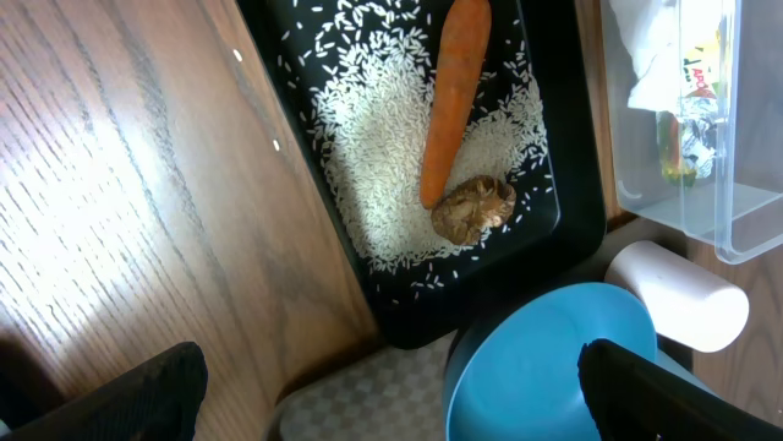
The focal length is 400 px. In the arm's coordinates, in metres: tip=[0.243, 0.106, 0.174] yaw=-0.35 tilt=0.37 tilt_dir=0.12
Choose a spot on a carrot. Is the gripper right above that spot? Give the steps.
Carrot: pixel (469, 20)
Going straight down, the gripper lands at: (301, 195)
Error right in the picture ≈ 0.100 m
Error up in the picture ≈ 0.108 m
Picture right, in the arm's axes = (cos(yaw), sin(yaw)) = (cos(-0.35), sin(-0.35)) = (0.939, -0.343)
Picture up, in the arm's axes = (-sin(yaw), cos(yaw)) = (0.343, 0.939)
Move = error right × picture right + error up × picture up = 0.100 × (0.939, -0.343) + 0.108 × (0.343, 0.939) = (0.131, 0.067) m
Target = tip + move = (0.243, 0.106) + (0.131, 0.067) = (0.374, 0.173) m
Distance to move = √(0.131² + 0.067²) = 0.147 m
Lined up (within 0.02 m)? 0.147 ≥ 0.02, so no
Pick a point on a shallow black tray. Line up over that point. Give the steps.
Shallow black tray: pixel (529, 252)
Going straight down, the gripper lands at: (301, 195)
Error right in the picture ≈ 0.179 m
Error up in the picture ≈ -0.057 m
Picture right, in the arm's axes = (cos(yaw), sin(yaw)) = (cos(-0.35), sin(-0.35)) = (0.939, -0.343)
Picture up, in the arm's axes = (-sin(yaw), cos(yaw)) = (0.343, 0.939)
Move = error right × picture right + error up × picture up = 0.179 × (0.939, -0.343) + (-0.057) × (0.343, 0.939) = (0.149, -0.115) m
Target = tip + move = (0.243, 0.106) + (0.149, -0.115) = (0.392, -0.009) m
Distance to move = √(0.149² + (-0.115)²) = 0.188 m
Lined up to begin with (within 0.02 m)? 0.188 ≥ 0.02, so no
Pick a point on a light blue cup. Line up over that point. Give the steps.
Light blue cup: pixel (512, 391)
Going straight down, the gripper lands at: (301, 195)
Error right in the picture ≈ 0.182 m
Error up in the picture ≈ -0.199 m
Picture right, in the arm's axes = (cos(yaw), sin(yaw)) = (cos(-0.35), sin(-0.35)) = (0.939, -0.343)
Picture up, in the arm's axes = (-sin(yaw), cos(yaw)) = (0.343, 0.939)
Move = error right × picture right + error up × picture up = 0.182 × (0.939, -0.343) + (-0.199) × (0.343, 0.939) = (0.103, -0.249) m
Target = tip + move = (0.243, 0.106) + (0.103, -0.249) = (0.346, -0.143) m
Distance to move = √(0.103² + (-0.249)²) = 0.269 m
Lined up to begin with (within 0.02 m)? 0.269 ≥ 0.02, so no
